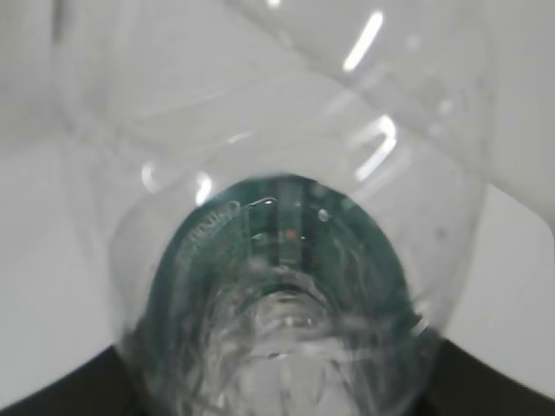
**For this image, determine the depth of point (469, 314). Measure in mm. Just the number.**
385

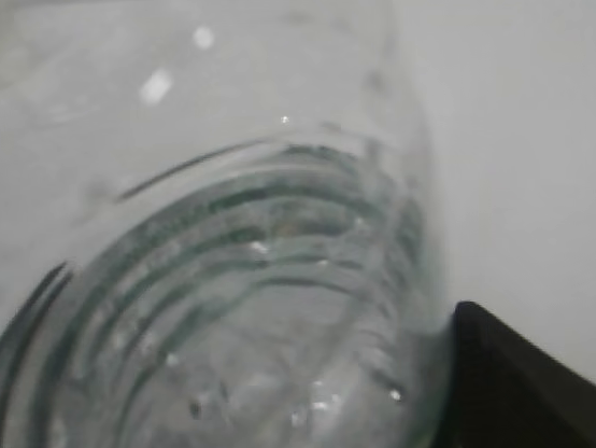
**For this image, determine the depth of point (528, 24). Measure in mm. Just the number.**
275

